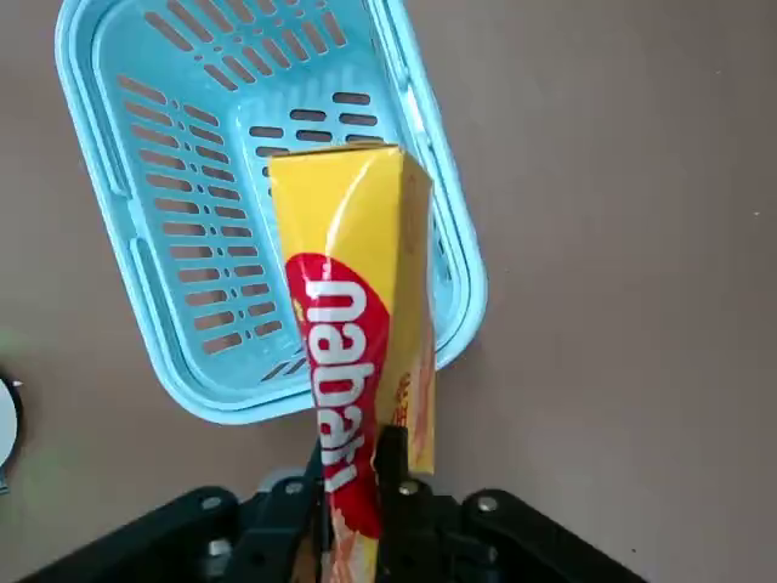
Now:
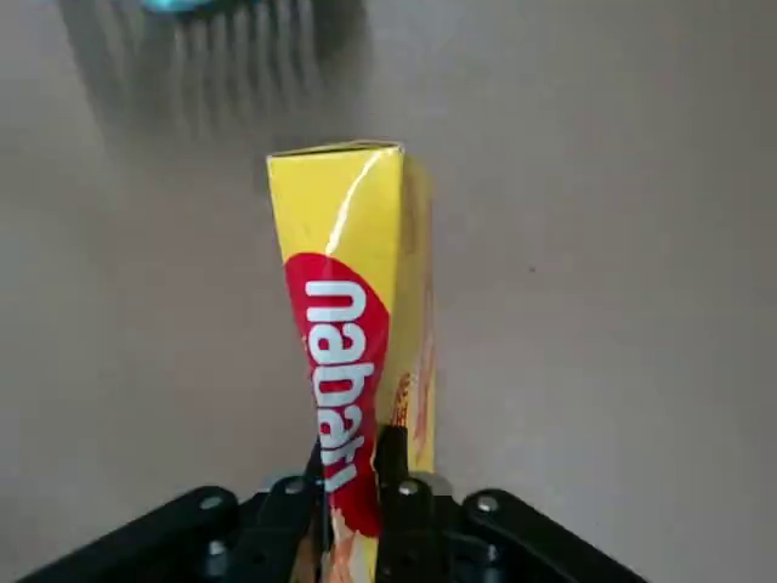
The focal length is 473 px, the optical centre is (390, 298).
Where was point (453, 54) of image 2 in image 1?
[556, 368]
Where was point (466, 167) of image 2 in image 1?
[571, 461]
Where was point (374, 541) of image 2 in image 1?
moved
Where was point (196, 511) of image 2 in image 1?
on the gripper
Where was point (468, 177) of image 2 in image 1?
[572, 470]
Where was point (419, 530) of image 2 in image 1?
on the gripper
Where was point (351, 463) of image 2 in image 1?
moved
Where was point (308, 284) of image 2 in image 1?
moved
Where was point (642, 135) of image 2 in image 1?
[734, 438]
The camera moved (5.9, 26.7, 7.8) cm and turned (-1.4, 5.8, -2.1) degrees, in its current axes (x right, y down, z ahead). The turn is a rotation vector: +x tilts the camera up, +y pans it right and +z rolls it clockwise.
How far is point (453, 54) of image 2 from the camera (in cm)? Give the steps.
Match in image 1: (556, 368)
Lens distortion: small
Corrected for the turn = (556, 368) rotated by (1.4, -5.8, 2.1) degrees = (501, 359)
Parallax in y = 359 - 54 = 305 px
Pixels from centre = 359 - 298 = 61 px
Depth = (focal length * move down - pixels from centre * move ahead) / parallax = (473 * 26.7 - 61 * 7.8) / 305 = (12629.1 - 475.8) / 305 = 12153.3 / 305 = 39.8 cm
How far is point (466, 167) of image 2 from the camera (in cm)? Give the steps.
Match in image 1: (571, 461)
Lens distortion: small
Corrected for the turn = (571, 461) rotated by (1.4, -5.8, 2.1) degrees = (511, 449)
Parallax in y = 449 - 167 = 282 px
Pixels from centre = 449 - 298 = 151 px
Depth = (focal length * move down - pixels from centre * move ahead) / parallax = (473 * 26.7 - 151 * 7.8) / 282 = (12629.1 - 1177.8) / 282 = 11451.3 / 282 = 40.6 cm
